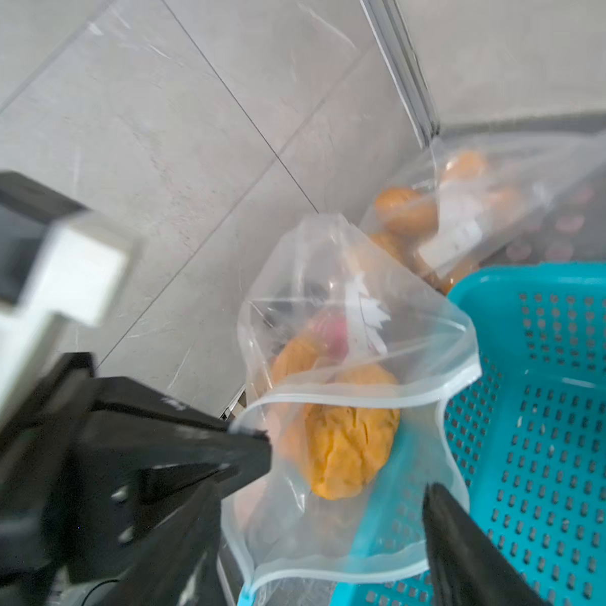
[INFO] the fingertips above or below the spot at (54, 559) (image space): above
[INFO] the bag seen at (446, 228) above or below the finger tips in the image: above
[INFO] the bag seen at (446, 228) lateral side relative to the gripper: right
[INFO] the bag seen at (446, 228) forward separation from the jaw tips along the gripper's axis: 31.6 cm
